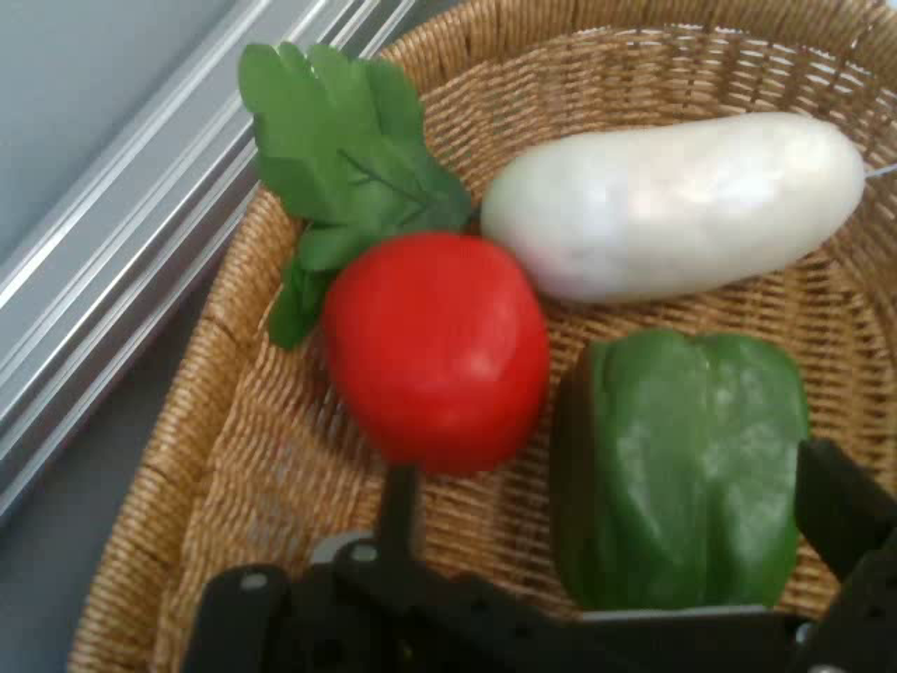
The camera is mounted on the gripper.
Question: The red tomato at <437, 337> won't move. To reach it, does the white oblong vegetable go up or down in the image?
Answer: Down

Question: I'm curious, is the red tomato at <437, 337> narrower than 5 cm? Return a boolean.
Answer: False

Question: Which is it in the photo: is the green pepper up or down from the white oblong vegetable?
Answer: Down

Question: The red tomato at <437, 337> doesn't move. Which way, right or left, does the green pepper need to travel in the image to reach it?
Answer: Left

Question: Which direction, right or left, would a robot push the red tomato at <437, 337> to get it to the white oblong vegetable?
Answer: Right

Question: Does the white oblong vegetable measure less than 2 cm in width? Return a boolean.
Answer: False

